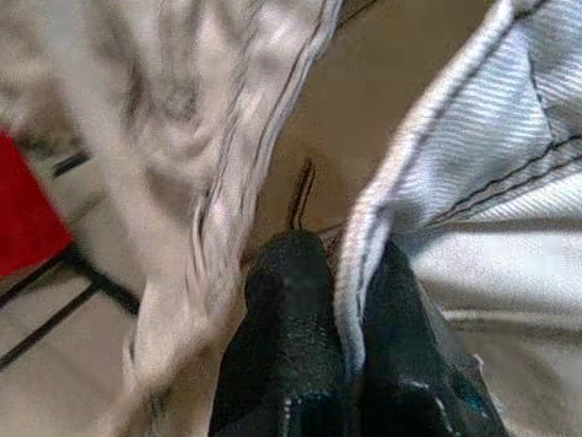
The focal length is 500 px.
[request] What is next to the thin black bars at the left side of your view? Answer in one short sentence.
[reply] A red object is next to the thin black bars.
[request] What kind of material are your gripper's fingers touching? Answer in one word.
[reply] Fabric
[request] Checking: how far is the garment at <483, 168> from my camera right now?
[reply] 0.078m.
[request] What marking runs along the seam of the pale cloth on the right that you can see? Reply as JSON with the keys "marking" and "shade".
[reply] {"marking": "stitching", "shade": "dark"}
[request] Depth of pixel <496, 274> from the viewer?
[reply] 0.092m.
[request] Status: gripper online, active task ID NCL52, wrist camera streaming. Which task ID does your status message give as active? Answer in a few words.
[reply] Task ID NCL52
